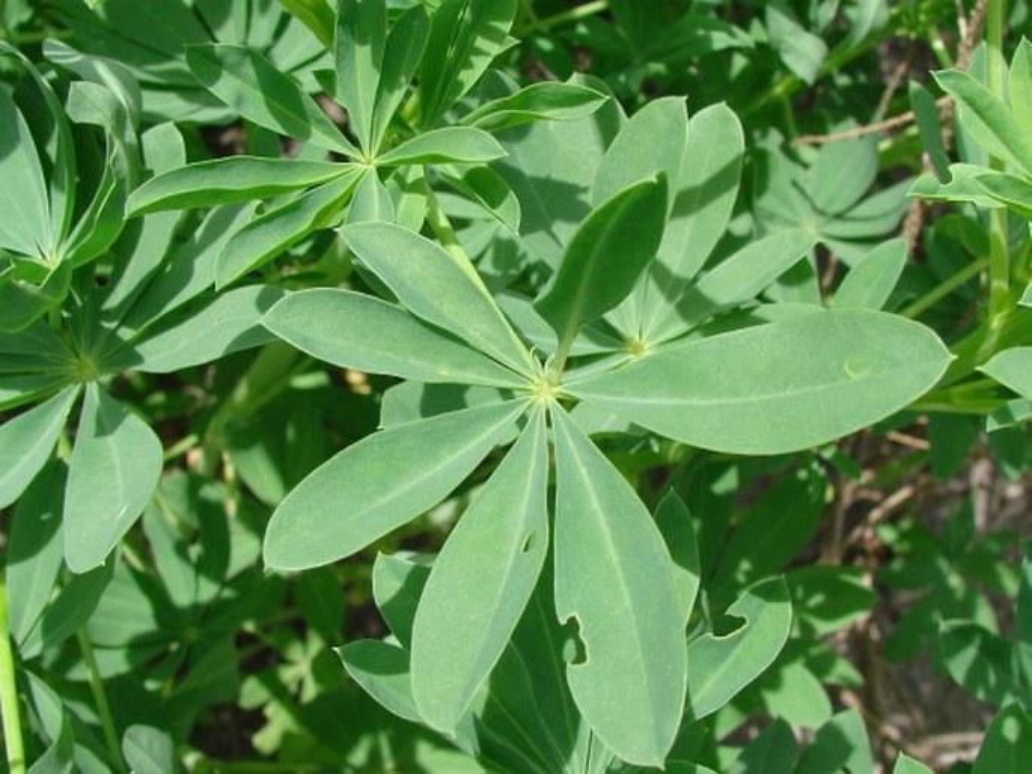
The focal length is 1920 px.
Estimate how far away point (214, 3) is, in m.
0.325
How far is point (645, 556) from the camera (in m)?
0.248
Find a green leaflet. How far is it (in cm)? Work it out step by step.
Location: (776, 383)
Edge pixels: (568, 392), (948, 359)
Apparent span = √((948 − 568)² + (392 − 359)²) = 381 px
Actual span ≈ 4.8 cm
Distance = focal length × actual span ÷ apparent span = 1920 × 4.8 ÷ 381 = 24.2 cm
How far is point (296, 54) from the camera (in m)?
0.324
